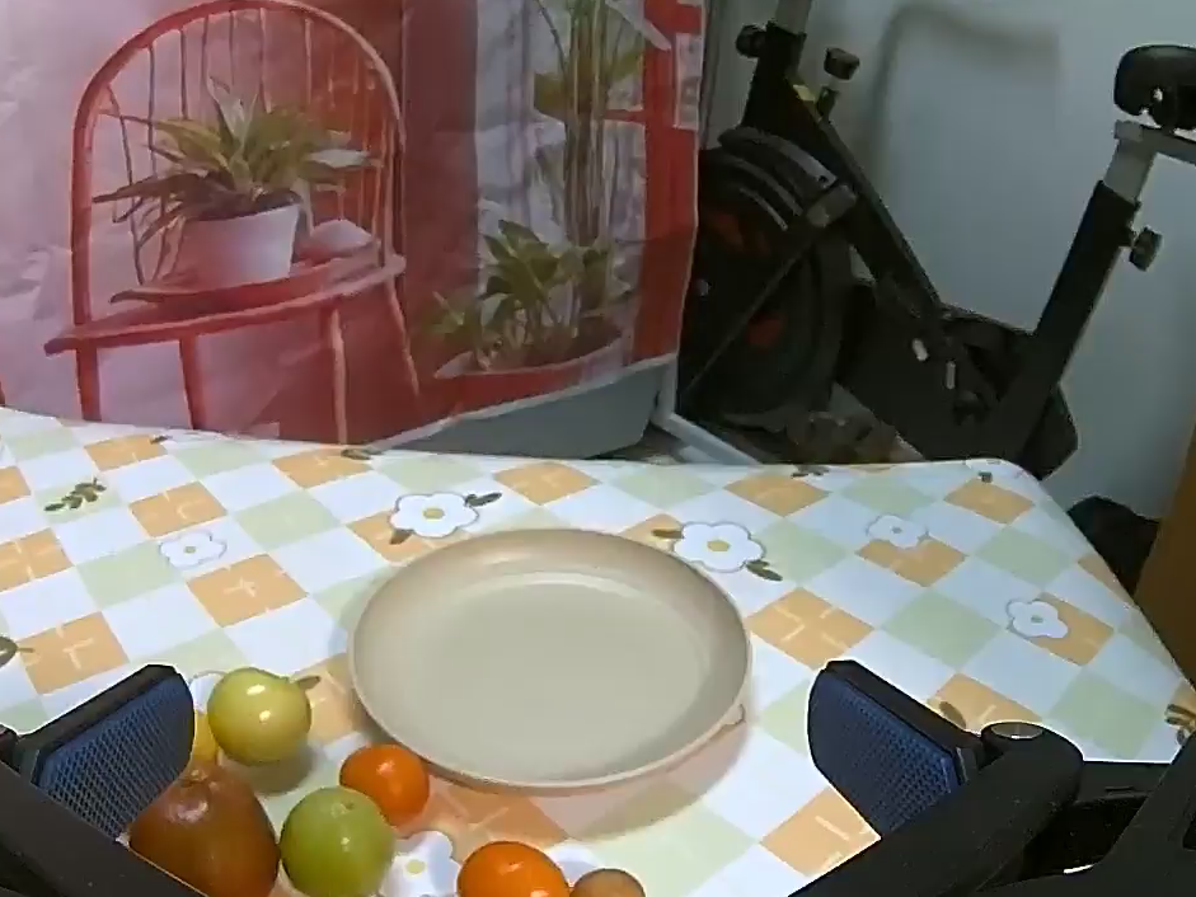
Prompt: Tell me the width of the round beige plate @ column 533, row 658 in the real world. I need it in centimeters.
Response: about 19.3 centimeters

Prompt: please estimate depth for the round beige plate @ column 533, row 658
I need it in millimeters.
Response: about 474 millimeters

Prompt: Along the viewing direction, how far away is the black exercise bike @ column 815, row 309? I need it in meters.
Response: about 1.387 meters

